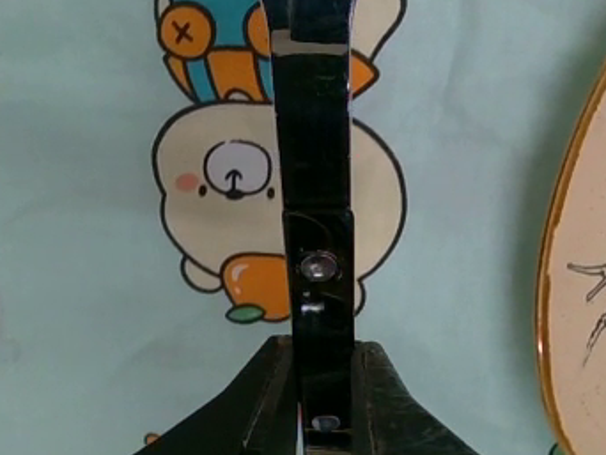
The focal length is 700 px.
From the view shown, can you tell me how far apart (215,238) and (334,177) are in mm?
94

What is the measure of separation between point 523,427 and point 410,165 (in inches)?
3.50

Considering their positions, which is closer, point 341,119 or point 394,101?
point 341,119

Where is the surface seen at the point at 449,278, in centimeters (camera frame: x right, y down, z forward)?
(4.1, 1.5, 19.4)

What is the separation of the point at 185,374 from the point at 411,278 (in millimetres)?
78

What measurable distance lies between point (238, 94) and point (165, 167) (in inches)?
1.17

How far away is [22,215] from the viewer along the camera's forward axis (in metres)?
0.21

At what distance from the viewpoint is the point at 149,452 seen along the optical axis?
86 millimetres

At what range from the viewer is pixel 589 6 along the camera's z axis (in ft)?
0.56

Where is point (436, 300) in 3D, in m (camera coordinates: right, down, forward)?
(0.038, 0.021, 0.196)

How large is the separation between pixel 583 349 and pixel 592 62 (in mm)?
75

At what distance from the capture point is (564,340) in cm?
18.0

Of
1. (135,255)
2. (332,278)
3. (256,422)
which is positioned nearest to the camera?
(256,422)

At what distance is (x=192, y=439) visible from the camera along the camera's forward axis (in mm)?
90

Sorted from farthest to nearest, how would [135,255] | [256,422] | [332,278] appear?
1. [135,255]
2. [332,278]
3. [256,422]

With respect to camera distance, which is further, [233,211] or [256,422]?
[233,211]

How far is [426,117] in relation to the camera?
0.18 meters

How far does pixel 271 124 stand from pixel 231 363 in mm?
75

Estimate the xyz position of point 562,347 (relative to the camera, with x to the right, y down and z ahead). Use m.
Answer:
(0.070, 0.032, 0.181)

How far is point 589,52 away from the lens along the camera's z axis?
0.566 feet

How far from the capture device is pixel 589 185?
16.9 centimetres

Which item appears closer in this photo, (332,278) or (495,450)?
(332,278)

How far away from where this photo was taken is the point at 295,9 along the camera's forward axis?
0.10 metres
